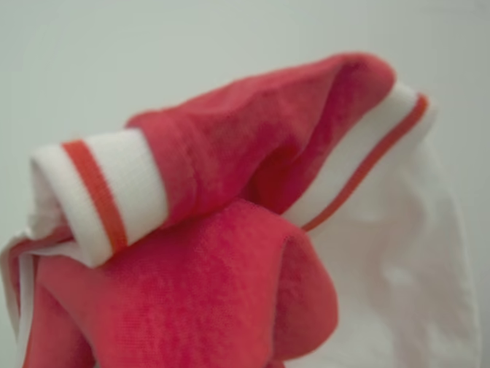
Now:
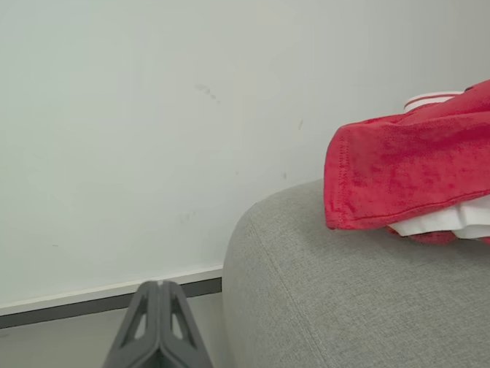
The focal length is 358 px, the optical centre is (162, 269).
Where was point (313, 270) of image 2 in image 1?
out of view
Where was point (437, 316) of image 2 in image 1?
out of view
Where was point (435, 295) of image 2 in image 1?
out of view
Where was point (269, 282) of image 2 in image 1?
out of view
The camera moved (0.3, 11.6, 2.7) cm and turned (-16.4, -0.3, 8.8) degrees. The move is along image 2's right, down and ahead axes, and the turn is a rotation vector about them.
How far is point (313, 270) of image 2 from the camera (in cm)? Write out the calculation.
In image 1: out of view, so can't triangulate
Depth by eye ≈ 32.5 cm
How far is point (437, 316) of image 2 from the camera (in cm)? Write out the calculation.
In image 1: out of view, so can't triangulate
Depth by eye ≈ 23.8 cm
